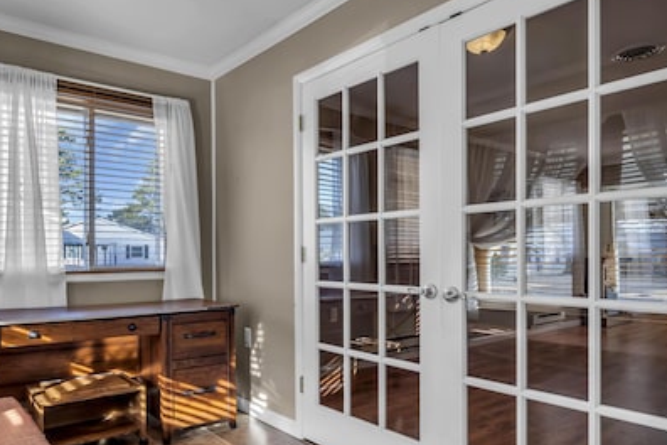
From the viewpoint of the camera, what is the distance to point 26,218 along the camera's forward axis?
2784mm

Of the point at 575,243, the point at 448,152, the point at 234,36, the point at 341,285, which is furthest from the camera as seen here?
the point at 234,36

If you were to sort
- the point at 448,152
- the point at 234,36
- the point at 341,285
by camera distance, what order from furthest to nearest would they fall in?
1. the point at 234,36
2. the point at 341,285
3. the point at 448,152

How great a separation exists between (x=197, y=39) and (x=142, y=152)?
848 millimetres

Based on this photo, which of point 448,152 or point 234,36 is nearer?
point 448,152

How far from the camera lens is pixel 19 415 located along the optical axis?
1.69 meters

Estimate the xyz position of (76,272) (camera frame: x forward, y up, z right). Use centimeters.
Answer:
(305, -32, -167)

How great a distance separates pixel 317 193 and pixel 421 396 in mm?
1246

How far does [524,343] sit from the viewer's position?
1985mm

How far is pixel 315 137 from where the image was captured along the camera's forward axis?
2.93 meters

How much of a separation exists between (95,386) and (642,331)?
259cm

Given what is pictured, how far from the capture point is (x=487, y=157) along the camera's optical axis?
2.14 meters

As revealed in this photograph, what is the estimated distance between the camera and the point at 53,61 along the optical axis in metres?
3.06

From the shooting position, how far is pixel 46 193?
2877 mm

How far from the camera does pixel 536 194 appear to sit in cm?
199

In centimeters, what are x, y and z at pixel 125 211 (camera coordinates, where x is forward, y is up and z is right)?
(332, 7, -144)

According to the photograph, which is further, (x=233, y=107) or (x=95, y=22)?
(x=233, y=107)

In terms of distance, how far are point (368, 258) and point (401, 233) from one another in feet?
0.84

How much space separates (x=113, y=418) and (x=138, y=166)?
1684 millimetres

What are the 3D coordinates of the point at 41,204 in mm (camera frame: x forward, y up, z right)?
(2848, 108, -1772)

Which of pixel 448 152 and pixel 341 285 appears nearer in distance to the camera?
pixel 448 152

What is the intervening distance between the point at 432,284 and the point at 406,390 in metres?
0.53

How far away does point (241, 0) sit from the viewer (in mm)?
2864
